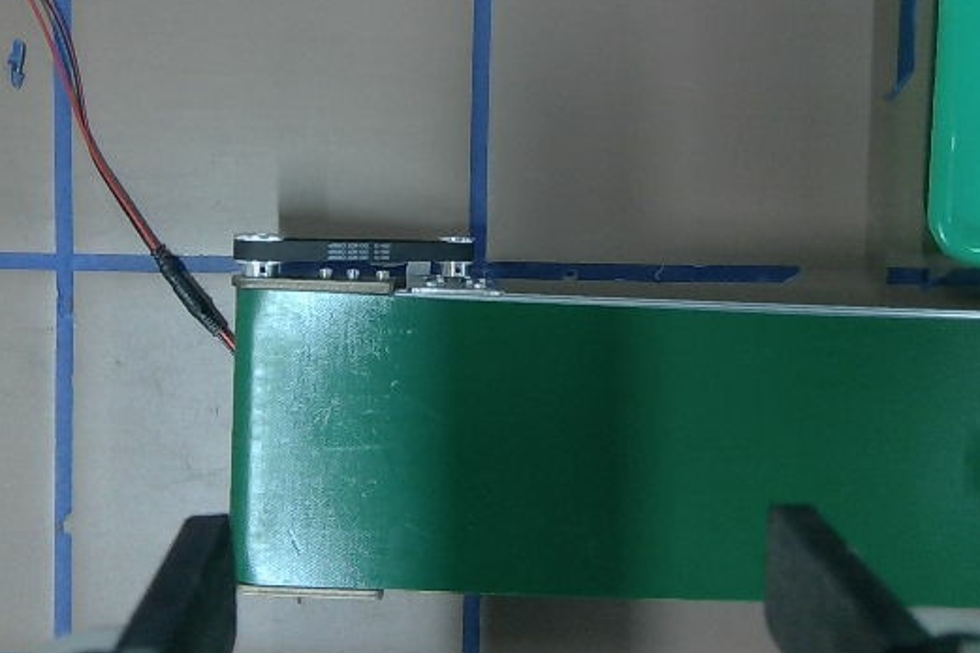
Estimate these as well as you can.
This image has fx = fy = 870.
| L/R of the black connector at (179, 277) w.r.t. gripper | left |
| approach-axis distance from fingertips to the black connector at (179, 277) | 34 cm |
